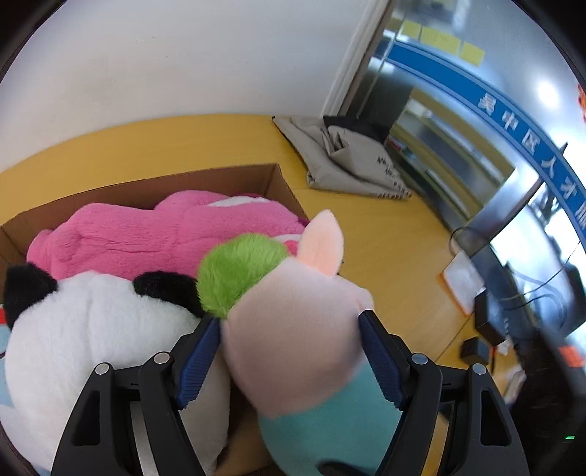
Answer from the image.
- The pig plush at pixel [293, 351] is it farther from camera than the cardboard box at pixel [205, 179]? (Y/N)
= N.
- Estimate the real-world distance between the pig plush at pixel [293, 351] and the surface at [473, 265]. I need it in cm.
= 63.7
- Depth difference? the surface at [473, 265] vs. the surface at [436, 333]. I need it in cm.
= 16.2
- The surface at [137, 218] and the surface at [283, 298]: which of them is farther from the lens?
= surface at [137, 218]
- What distance is the surface at [157, 160] from the camera at in cm?
= 37.5
